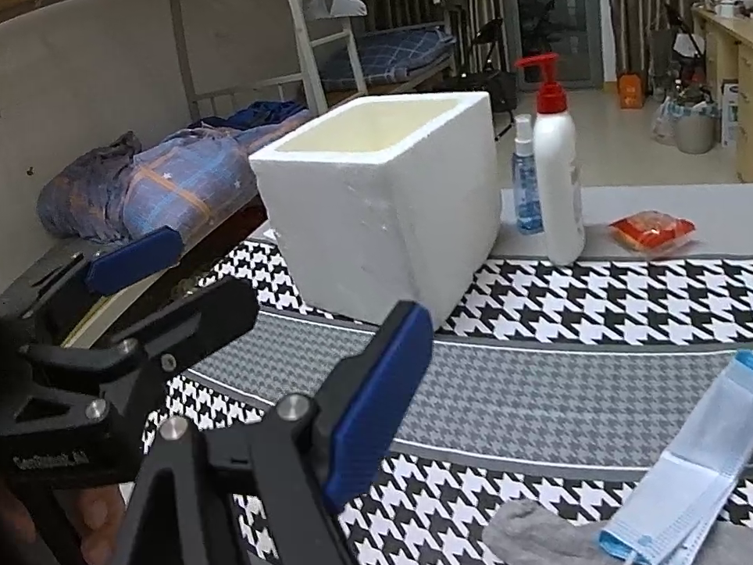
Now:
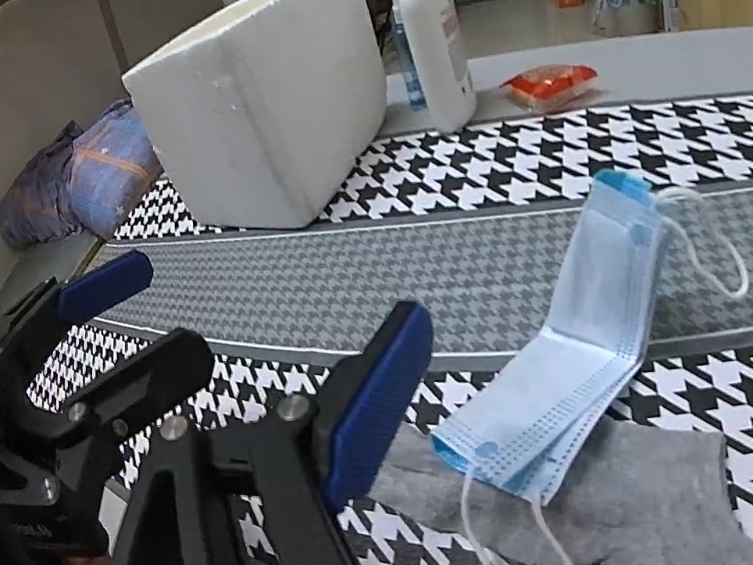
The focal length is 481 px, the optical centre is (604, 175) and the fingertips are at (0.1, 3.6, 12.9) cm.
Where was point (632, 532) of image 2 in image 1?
out of view
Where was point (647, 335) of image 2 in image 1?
[744, 462]
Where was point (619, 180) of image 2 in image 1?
[746, 357]
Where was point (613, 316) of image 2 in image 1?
[724, 449]
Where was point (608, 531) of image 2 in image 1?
out of view
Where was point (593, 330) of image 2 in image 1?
[706, 458]
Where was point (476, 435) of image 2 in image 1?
[636, 531]
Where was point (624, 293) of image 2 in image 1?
[738, 435]
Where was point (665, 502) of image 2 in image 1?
out of view
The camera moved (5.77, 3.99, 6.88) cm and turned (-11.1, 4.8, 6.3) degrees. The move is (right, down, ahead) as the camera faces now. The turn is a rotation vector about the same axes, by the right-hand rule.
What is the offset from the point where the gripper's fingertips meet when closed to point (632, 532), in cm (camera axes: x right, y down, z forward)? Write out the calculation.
Same point in image 1: out of view, so can't triangulate
Depth by eye ≈ 13.0 cm
Right of the camera ≈ 1.0 cm
Down from the camera ≈ 12.1 cm
From the fingertips = (right, down, depth) − fingertips = (1.0, 12.1, 13.0) − (0.1, 3.6, 12.9) = (0.9, 8.5, 0.1) cm
Is that point where the fingertips would close? no
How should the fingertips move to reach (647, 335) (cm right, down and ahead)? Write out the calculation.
Same point in image 1: (744, 462)
Lens distortion: too large to triangulate
Depth by eye ≈ 19.6 cm
Right of the camera ≈ 1.8 cm
Down from the camera ≈ 6.8 cm
From the fingertips = (right, down, depth) − fingertips = (1.8, 6.8, 19.6) − (0.1, 3.6, 12.9) = (1.7, 3.2, 6.7) cm
Is that point where the fingertips would close? no
